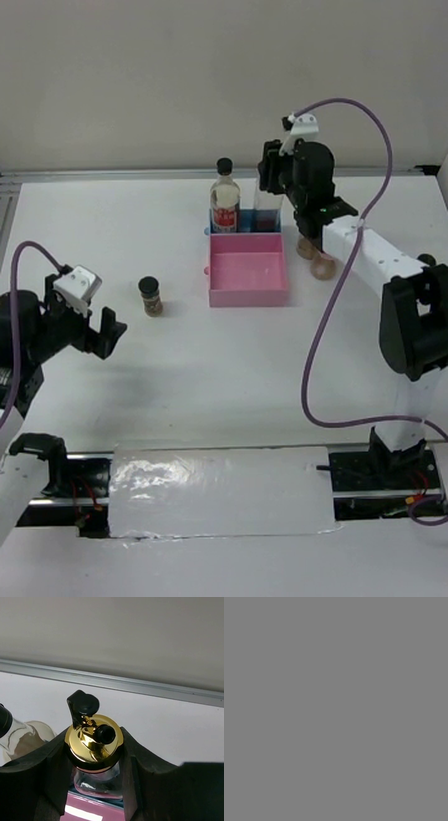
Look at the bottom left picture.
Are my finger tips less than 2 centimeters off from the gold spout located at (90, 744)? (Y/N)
N
